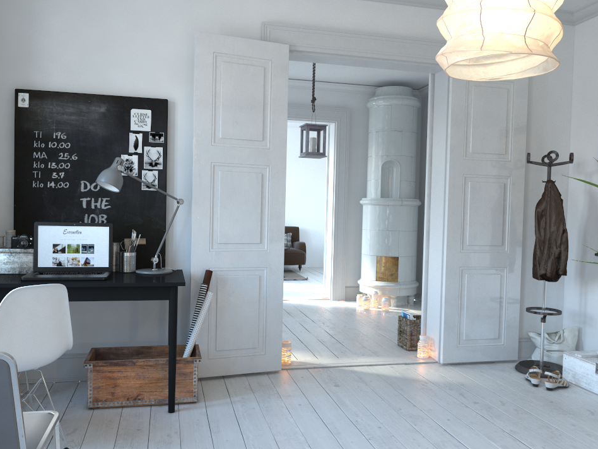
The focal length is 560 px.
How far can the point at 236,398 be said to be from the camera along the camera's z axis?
3.49m

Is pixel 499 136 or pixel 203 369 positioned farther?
pixel 499 136

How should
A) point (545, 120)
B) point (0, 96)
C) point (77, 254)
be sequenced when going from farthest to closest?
point (545, 120)
point (0, 96)
point (77, 254)

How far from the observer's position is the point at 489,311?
4.40 meters

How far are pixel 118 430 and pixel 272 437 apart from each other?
815mm

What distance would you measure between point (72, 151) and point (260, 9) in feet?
5.36

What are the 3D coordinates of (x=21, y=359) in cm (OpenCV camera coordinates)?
(-125, 60, 252)

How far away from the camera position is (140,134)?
12.4 feet

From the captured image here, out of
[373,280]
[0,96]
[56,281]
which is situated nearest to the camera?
[56,281]

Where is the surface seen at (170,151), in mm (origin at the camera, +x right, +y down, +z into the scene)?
(-892, -501, 3879)

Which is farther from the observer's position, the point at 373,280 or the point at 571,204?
the point at 373,280

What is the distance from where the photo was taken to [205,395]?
11.6 feet

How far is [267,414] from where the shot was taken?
10.6ft

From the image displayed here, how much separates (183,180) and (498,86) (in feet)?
8.29

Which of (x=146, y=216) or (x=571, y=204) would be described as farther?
(x=571, y=204)

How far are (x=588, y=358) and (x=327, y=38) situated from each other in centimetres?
291

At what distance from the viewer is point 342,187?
287 inches

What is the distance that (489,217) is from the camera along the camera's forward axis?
14.3 feet

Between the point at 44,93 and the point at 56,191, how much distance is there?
0.63 m

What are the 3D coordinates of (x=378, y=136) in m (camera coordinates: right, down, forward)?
(0.99, -1.09, 6.97)

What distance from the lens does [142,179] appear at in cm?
379

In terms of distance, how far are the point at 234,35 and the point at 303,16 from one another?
1.73 feet

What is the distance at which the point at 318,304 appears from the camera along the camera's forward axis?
7.02m
